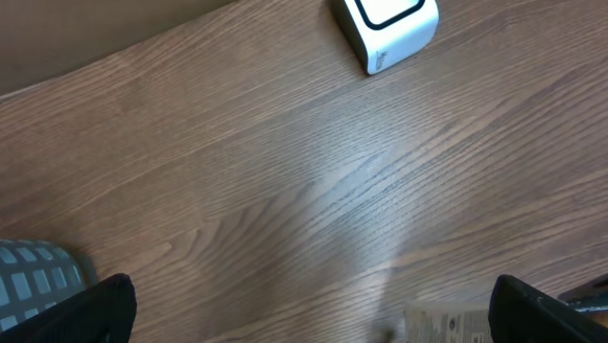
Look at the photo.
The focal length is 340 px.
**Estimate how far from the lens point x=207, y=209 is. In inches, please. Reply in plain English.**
Point x=207, y=209 has a depth from the camera of 16.2 in.

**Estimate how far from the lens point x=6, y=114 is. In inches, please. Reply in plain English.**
Point x=6, y=114 has a depth from the camera of 17.6 in.

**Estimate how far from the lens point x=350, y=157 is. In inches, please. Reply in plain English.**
Point x=350, y=157 has a depth from the camera of 16.1 in.

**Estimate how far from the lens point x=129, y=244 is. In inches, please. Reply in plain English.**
Point x=129, y=244 has a depth from the camera of 16.3 in.

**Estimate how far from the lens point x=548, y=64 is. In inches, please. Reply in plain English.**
Point x=548, y=64 has a depth from the camera of 16.0 in.

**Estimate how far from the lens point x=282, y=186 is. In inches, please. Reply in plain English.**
Point x=282, y=186 has a depth from the camera of 16.1 in.

